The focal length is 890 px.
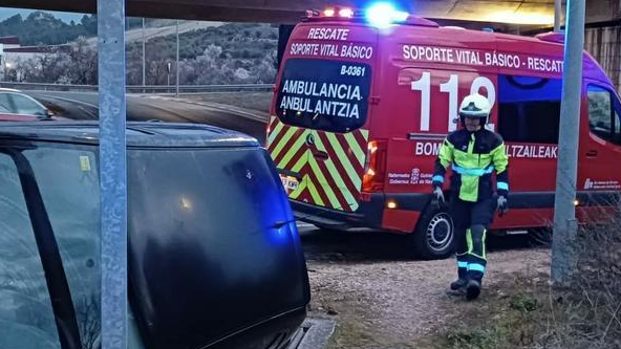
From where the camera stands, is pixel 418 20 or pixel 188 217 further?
pixel 418 20

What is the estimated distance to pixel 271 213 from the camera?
4390mm

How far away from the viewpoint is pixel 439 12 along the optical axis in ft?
102

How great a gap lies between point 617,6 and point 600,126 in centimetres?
1994

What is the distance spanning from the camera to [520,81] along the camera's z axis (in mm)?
10165

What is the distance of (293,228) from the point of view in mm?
4577

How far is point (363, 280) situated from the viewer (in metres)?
7.38

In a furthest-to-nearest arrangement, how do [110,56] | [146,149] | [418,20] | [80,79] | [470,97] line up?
1. [80,79]
2. [418,20]
3. [470,97]
4. [146,149]
5. [110,56]

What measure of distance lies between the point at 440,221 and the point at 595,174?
96.0 inches

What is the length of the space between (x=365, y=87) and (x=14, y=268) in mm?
6204

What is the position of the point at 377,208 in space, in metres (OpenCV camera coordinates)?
(0.65, 0.34, 8.94)

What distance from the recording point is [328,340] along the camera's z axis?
5454mm

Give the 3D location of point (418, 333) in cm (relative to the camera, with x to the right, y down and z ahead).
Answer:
(68, 103, 581)

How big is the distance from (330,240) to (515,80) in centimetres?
273

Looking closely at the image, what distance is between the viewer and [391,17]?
30.5 feet

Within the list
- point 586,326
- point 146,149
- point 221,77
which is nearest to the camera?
point 146,149

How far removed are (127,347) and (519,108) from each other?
25.1ft

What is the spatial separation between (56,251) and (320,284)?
13.3 ft

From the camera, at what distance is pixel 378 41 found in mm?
9017

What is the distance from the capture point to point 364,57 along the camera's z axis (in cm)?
906

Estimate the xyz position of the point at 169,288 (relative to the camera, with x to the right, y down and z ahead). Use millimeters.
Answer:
(-575, 467, 3569)

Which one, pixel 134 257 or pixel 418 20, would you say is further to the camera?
pixel 418 20

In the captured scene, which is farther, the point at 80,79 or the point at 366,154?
the point at 80,79
